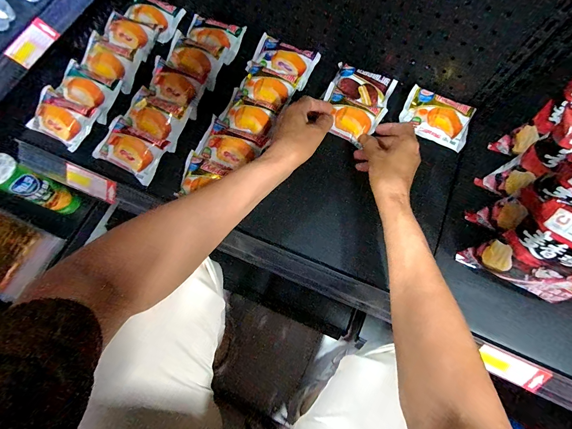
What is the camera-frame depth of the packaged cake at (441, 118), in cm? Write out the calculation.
Edge pixels: (403, 105), (467, 132)
True size across the view ≈ 11.9 cm
Size in pixels = √((467 - 403)² + (132 - 105)²) = 69 px
Focal length ≈ 280 px
Depth = focal length · true size / size in pixels = 280 · 11.9 / 69 = 48.3 cm
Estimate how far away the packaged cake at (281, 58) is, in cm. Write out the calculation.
Edge pixels: (257, 46), (311, 73)
True size across the view ≈ 10.9 cm
Size in pixels = √((311 - 257)² + (73 - 46)²) = 60 px
Depth = focal length · true size / size in pixels = 280 · 10.9 / 60 = 50.9 cm
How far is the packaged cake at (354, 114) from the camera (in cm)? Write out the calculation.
Edge pixels: (325, 93), (381, 120)
True size across the view ≈ 9.9 cm
Size in pixels = √((381 - 325)² + (120 - 93)²) = 62 px
Depth = focal length · true size / size in pixels = 280 · 9.9 / 62 = 44.7 cm
